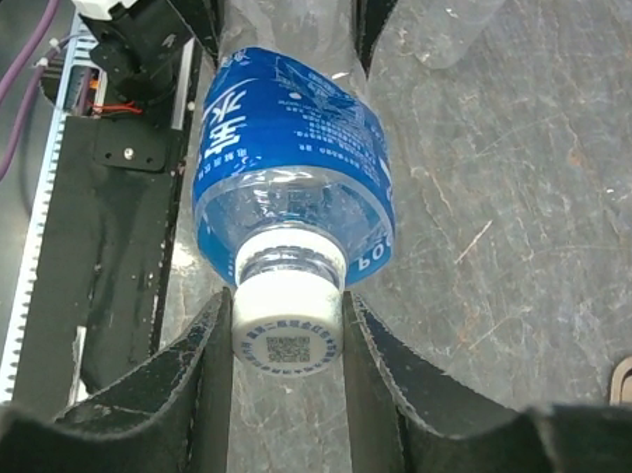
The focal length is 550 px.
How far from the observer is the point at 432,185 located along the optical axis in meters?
0.602

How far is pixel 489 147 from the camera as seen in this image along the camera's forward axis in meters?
0.628

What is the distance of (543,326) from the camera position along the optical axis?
58.2 cm

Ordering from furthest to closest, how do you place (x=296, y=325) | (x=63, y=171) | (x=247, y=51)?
(x=63, y=171) → (x=247, y=51) → (x=296, y=325)

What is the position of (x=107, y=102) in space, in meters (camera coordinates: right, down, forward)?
(-0.212, -0.136, 0.547)

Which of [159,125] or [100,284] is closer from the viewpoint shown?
[100,284]

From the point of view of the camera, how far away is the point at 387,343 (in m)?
0.108

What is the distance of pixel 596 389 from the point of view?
0.575 m

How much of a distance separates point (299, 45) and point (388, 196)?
3.47 inches

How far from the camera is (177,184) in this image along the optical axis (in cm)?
55.1

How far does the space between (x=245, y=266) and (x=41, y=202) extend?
1.473 feet

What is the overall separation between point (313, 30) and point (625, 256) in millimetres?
537

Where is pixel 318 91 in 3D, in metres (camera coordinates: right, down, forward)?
(0.001, -0.047, 0.178)

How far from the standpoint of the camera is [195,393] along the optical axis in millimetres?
84

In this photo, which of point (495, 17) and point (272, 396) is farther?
point (495, 17)

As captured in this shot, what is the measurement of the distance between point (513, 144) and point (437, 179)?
107 millimetres

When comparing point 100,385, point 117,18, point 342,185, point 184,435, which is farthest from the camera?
point 100,385

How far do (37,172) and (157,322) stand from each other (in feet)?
0.625

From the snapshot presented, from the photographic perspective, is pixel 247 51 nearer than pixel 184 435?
No

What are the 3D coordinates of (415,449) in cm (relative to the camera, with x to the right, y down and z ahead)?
(1.0, 2.2, 5.6)

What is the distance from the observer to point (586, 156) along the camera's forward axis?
64.9 cm

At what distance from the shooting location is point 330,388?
525 millimetres

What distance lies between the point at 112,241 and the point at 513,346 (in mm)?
417
